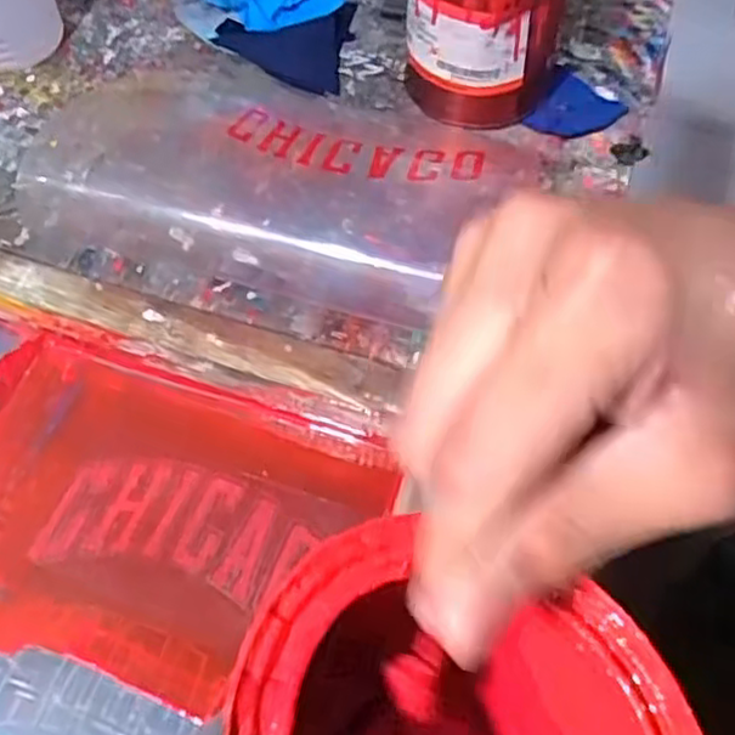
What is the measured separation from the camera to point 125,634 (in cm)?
41.9

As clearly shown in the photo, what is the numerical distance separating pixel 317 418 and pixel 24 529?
16.3 centimetres

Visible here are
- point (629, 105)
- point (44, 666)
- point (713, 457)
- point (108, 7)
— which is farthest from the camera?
point (108, 7)

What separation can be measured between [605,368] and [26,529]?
37.3cm

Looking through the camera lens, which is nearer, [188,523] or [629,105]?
[188,523]

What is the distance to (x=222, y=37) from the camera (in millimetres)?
625

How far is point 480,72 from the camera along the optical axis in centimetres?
53.7

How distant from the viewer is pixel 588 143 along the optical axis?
577 millimetres

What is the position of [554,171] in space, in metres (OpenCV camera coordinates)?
(0.130, -0.137, 0.562)

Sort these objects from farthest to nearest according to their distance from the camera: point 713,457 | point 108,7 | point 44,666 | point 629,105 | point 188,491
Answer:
point 108,7 > point 629,105 > point 188,491 > point 44,666 > point 713,457

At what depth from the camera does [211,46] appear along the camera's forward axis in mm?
626

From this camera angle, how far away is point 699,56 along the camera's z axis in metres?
1.470

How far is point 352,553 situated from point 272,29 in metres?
0.532

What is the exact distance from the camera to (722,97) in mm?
1436

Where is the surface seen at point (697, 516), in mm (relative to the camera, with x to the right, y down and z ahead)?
(66, 29, 173)

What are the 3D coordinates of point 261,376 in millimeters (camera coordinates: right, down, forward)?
(-57, 3, 448)

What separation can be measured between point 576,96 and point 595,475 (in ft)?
1.633

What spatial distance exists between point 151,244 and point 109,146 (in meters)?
0.106

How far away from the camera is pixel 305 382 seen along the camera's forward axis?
17.50 inches

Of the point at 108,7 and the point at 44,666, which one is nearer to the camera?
the point at 44,666

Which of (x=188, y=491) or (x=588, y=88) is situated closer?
(x=188, y=491)

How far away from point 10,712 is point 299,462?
0.179 m

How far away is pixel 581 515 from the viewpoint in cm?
17.1
